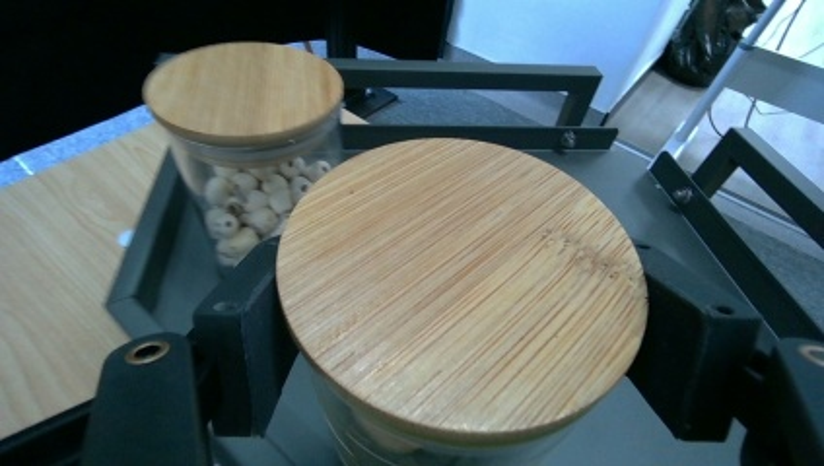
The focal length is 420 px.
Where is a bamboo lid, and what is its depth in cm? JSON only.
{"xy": [457, 292], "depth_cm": 6.2}
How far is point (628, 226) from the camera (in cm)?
24.8
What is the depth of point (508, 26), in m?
1.611
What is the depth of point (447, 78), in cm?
24.3
